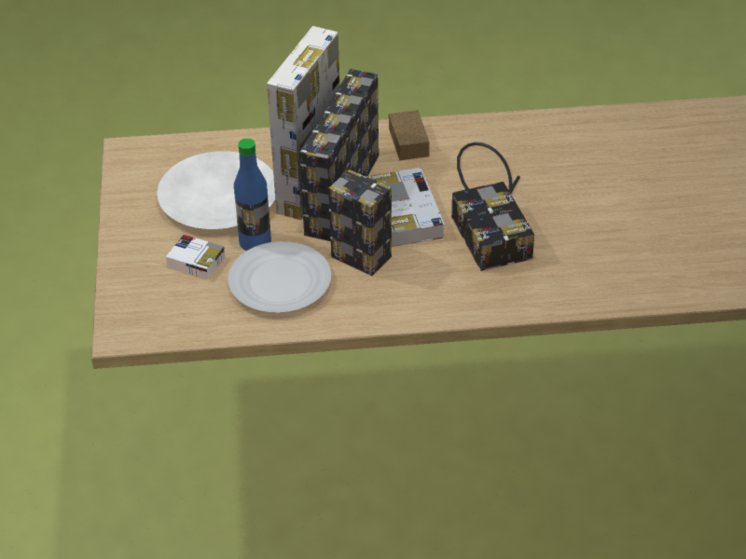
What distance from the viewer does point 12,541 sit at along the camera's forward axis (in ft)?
10.917

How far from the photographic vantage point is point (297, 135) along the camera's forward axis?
2.783 m

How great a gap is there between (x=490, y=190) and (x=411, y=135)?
24.4 centimetres

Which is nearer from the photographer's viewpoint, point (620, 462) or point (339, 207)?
point (339, 207)

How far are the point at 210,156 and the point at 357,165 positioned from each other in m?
0.309

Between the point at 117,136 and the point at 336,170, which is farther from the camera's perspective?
the point at 117,136

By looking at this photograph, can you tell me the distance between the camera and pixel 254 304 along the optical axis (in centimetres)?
273.5

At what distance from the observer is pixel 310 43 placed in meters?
2.810

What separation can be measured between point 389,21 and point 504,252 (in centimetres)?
208.2

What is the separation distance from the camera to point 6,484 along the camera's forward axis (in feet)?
11.295

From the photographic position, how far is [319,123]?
280.9 centimetres

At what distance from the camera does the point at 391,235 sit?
9.192 feet

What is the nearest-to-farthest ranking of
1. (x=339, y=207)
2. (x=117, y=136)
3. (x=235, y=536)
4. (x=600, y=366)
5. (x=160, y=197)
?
(x=339, y=207)
(x=160, y=197)
(x=235, y=536)
(x=600, y=366)
(x=117, y=136)

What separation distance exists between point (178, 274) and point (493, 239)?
0.573 metres

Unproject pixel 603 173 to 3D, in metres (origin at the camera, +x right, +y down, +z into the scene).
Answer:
(0.447, -0.205, 3.005)

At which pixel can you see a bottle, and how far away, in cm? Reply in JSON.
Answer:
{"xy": [251, 198], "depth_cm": 276.6}

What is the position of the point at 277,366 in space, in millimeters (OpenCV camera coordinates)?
(-227, 207, 3692)

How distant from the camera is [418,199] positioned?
9.528 ft
